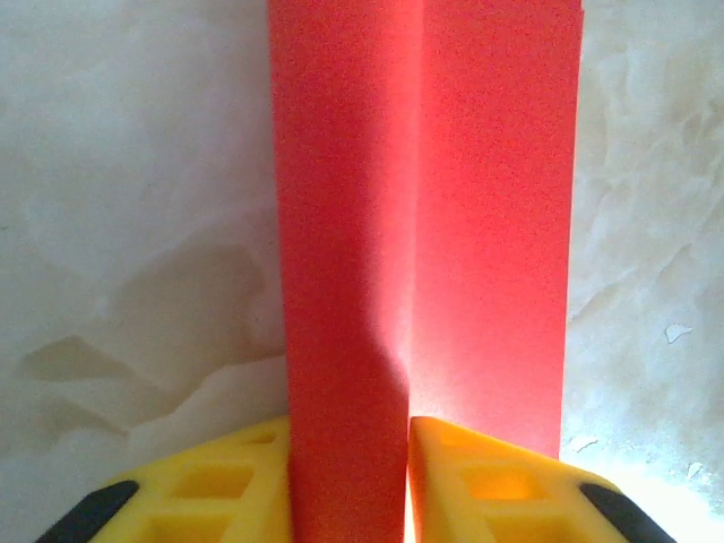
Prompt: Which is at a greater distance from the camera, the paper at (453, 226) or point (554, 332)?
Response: point (554, 332)

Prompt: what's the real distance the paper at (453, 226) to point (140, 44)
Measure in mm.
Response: 65

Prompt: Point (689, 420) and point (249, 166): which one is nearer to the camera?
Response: point (249, 166)

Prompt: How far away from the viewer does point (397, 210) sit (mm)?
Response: 63

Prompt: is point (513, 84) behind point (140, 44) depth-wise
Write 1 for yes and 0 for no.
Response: 1

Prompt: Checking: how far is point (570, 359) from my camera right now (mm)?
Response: 129

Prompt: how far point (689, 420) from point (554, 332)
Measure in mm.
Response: 101

